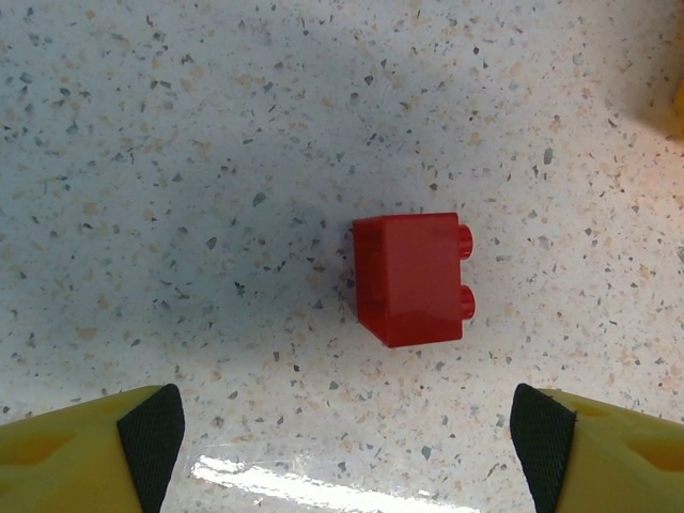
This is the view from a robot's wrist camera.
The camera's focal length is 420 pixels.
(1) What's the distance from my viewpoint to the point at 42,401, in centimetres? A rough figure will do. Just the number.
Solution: 12
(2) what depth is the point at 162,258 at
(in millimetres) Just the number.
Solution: 119
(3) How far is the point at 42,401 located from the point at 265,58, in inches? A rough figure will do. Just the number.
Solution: 5
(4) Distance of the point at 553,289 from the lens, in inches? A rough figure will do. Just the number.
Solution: 5
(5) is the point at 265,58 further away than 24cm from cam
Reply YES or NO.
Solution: NO.
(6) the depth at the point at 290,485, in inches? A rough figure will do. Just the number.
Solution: 5
